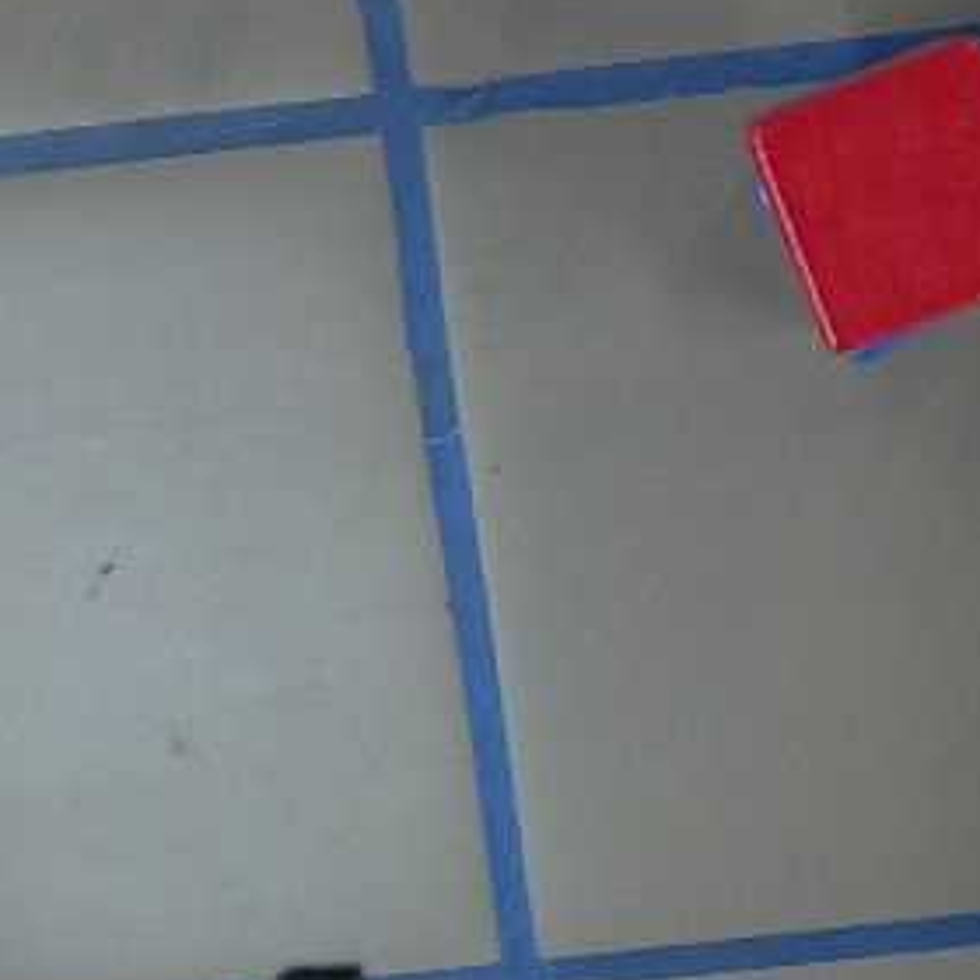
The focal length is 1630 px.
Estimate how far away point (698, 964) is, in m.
0.391
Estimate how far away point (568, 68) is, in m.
0.349
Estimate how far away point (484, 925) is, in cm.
38.9
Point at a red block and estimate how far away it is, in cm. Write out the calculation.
Pixel: (901, 197)
Opposite edges: (857, 74), (955, 313)
Apparent size = √((955 - 857)² + (313 - 74)²) = 258 px
Real size ≈ 5.1 cm
Depth = focal length × real size / apparent size = 1630 × 5.1 / 258 = 32.2 cm
